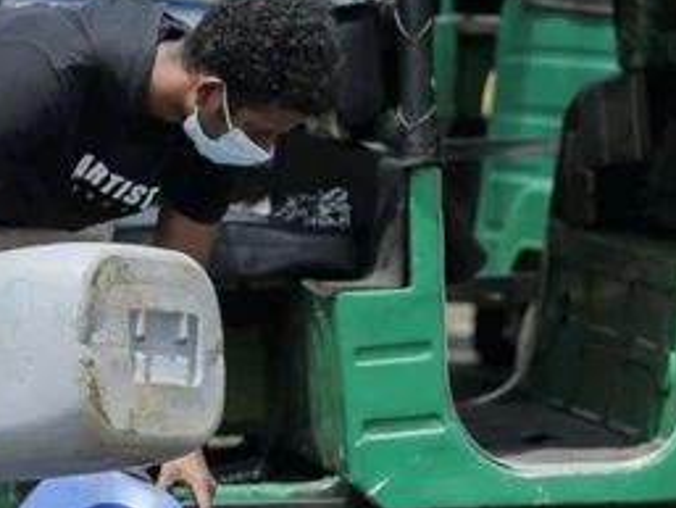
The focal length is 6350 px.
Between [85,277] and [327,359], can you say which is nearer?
[85,277]

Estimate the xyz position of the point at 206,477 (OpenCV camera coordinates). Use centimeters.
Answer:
(-24, 41, 1171)

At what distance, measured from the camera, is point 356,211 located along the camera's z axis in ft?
44.9

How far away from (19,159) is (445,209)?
2.73m

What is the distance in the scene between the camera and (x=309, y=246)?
13.5m

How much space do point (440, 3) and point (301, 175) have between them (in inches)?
315

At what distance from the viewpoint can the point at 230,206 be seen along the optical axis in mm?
13518

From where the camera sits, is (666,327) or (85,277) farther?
(666,327)

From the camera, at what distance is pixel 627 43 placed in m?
15.8

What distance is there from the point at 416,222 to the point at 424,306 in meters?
0.17

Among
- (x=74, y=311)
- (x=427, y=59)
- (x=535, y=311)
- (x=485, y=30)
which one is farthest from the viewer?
(x=485, y=30)

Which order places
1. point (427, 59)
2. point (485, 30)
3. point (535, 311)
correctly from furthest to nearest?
1. point (485, 30)
2. point (535, 311)
3. point (427, 59)

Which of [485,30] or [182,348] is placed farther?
[485,30]

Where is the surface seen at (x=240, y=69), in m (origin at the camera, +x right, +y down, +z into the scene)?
(-0.17, -0.31, 10.84)

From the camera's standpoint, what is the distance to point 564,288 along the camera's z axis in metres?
15.5

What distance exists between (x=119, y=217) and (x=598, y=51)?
7.95 metres

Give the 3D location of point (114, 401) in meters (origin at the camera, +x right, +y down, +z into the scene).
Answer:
(-0.35, 0.23, 9.94)

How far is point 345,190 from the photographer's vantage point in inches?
540

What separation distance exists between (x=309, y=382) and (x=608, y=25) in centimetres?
657

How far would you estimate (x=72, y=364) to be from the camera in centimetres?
986

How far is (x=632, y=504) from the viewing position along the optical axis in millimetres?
13368

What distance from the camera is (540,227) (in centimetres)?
1996

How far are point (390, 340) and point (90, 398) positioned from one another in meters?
3.14
